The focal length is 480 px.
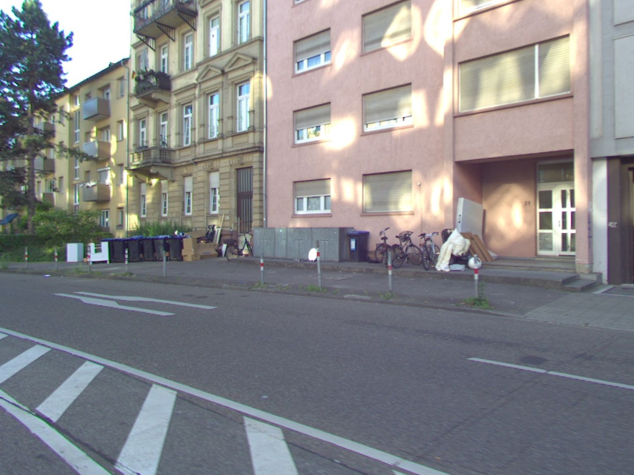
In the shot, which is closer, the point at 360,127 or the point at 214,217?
the point at 360,127

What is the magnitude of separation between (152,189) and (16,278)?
37.5ft

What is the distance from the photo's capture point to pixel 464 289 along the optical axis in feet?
38.5

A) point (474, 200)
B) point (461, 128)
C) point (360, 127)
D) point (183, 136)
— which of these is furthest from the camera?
point (183, 136)

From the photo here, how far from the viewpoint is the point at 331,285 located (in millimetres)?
12831

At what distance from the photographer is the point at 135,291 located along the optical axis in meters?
13.3

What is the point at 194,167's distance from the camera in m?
25.3

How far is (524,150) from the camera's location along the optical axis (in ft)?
42.3

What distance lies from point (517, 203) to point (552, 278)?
13.7 ft

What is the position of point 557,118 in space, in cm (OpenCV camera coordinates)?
(629, -302, 1224)

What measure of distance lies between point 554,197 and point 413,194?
4.29 meters

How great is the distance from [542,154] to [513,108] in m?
1.46

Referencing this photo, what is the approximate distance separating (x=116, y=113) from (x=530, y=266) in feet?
92.1

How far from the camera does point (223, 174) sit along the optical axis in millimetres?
23096

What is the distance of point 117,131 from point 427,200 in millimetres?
24063

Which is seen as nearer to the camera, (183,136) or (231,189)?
(231,189)

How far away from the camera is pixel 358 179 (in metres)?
17.5

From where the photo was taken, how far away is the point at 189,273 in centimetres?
1750

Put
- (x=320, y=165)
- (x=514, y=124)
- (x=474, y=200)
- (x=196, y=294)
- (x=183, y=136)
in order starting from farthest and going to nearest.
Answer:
(x=183, y=136) > (x=320, y=165) > (x=474, y=200) > (x=514, y=124) > (x=196, y=294)

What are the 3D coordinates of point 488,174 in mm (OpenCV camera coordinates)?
(5626, -2027, 15560)

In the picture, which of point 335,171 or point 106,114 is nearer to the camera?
point 335,171

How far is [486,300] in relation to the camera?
363 inches

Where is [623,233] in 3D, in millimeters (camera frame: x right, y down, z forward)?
(7636, -99, 11697)
